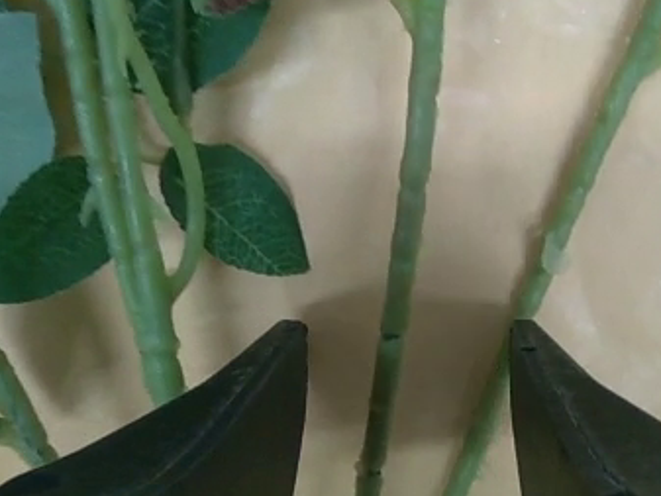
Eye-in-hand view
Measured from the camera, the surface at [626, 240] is 14 centimeters away.
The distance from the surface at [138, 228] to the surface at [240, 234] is 2 centimeters.
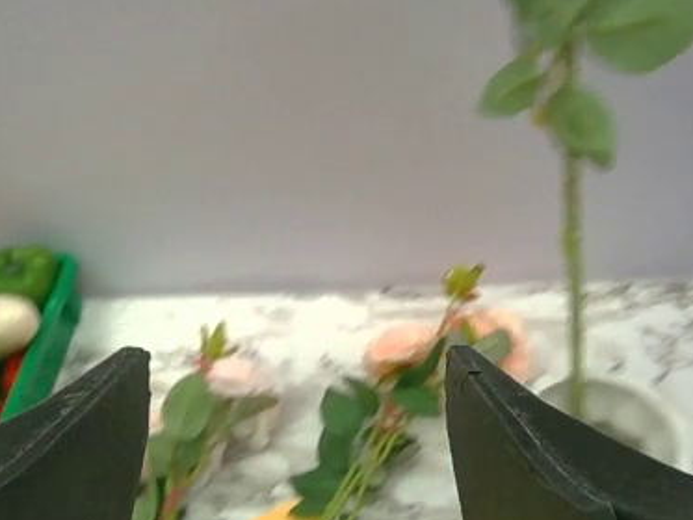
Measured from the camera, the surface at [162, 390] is 65 centimeters away.
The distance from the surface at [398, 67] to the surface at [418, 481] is 31 centimeters.
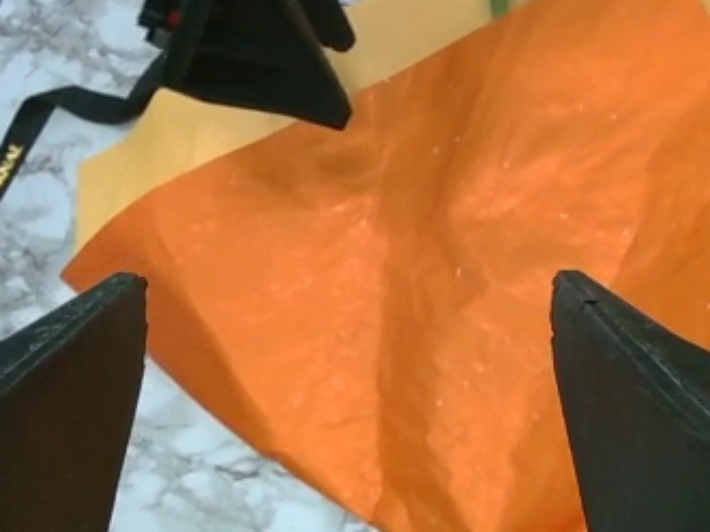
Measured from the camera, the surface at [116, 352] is 14 centimeters away.
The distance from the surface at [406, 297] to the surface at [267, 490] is 13 centimeters.
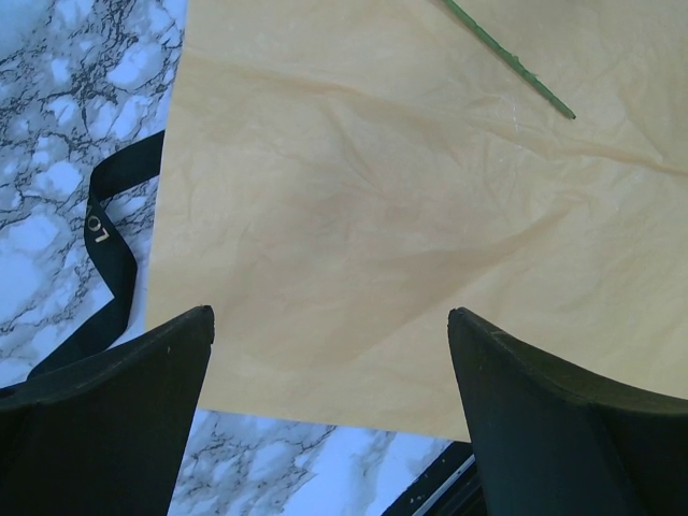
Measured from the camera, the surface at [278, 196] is 30 centimeters away.
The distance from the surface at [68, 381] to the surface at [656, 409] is 10 centimeters.
